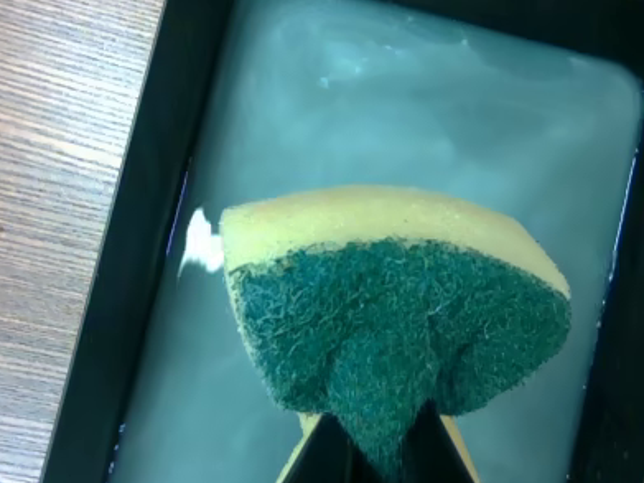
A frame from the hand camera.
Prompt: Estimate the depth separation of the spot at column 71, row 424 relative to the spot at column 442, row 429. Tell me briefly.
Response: 103 mm, approximately.

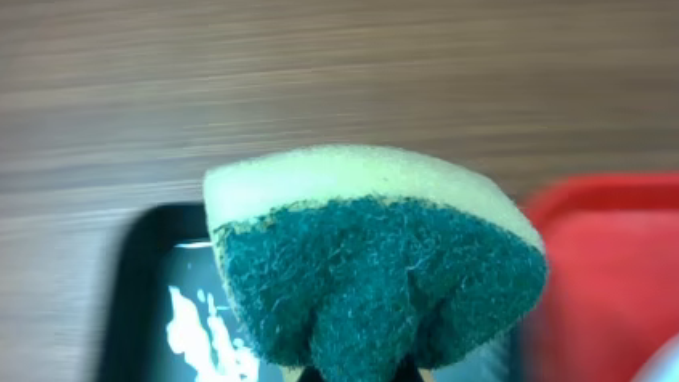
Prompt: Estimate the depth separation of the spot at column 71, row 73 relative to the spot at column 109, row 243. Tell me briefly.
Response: 49 mm, approximately.

